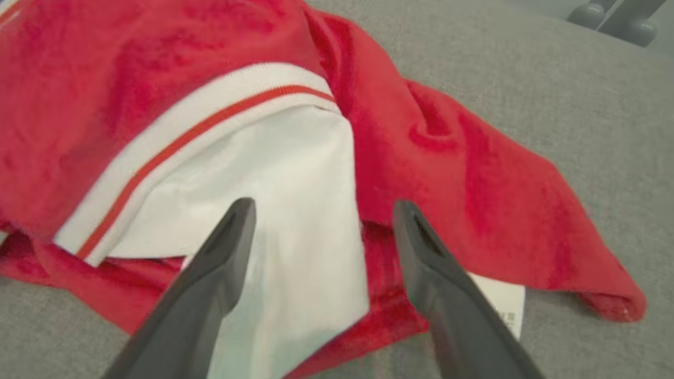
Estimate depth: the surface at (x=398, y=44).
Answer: 226 mm.
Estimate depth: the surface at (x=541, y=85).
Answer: 219 mm.
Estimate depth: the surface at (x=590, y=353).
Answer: 143 mm.
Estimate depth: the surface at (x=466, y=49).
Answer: 230 mm.
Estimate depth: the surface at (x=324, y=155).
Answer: 128 mm.
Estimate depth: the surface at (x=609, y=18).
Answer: 462 mm.
